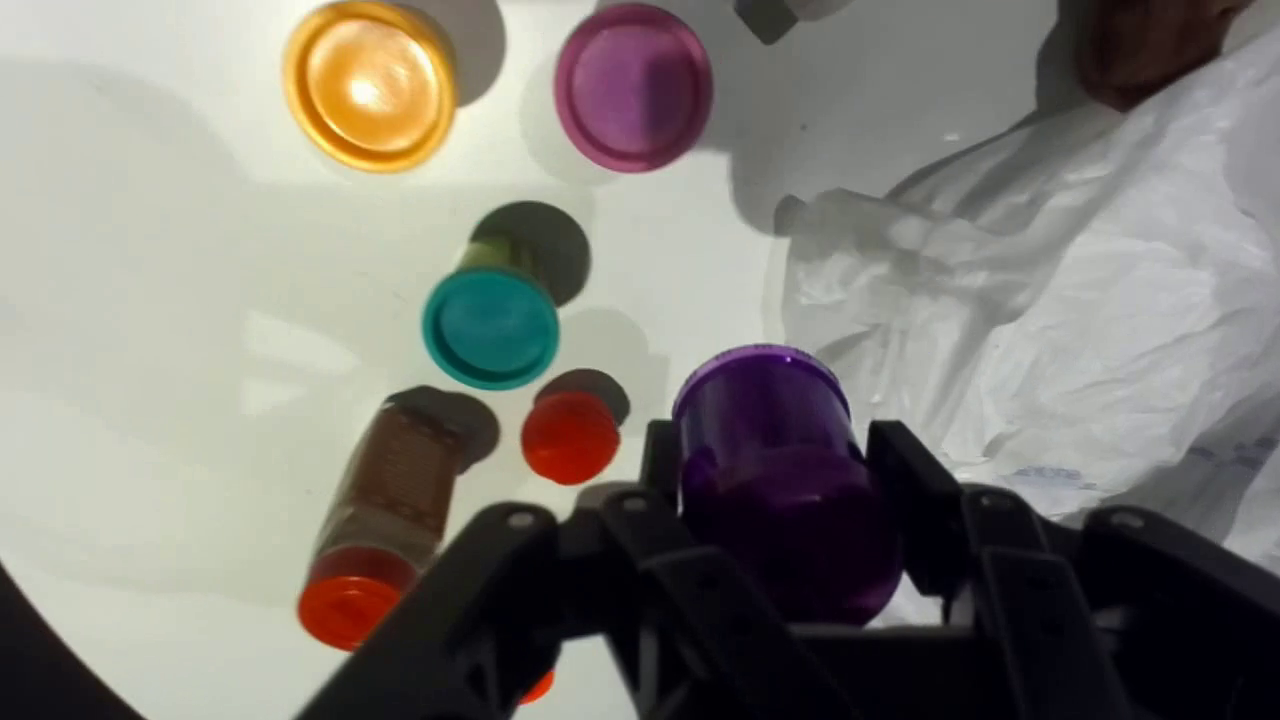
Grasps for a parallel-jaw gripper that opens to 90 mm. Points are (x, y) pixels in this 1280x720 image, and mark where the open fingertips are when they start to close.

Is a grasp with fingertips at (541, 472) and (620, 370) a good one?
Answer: Yes

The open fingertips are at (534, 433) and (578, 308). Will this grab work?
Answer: No

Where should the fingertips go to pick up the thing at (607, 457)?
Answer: [[502, 418], [638, 417]]

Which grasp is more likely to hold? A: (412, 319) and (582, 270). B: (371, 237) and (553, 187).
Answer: A

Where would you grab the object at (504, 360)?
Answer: [[407, 280], [585, 313]]

